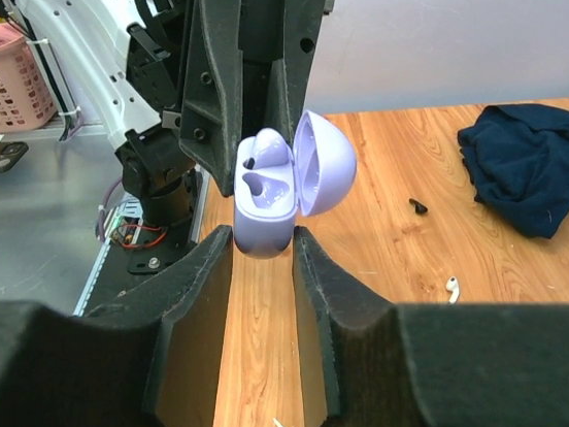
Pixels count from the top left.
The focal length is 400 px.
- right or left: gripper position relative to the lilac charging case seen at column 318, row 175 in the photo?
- left
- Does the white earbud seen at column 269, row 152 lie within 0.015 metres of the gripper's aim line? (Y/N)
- N
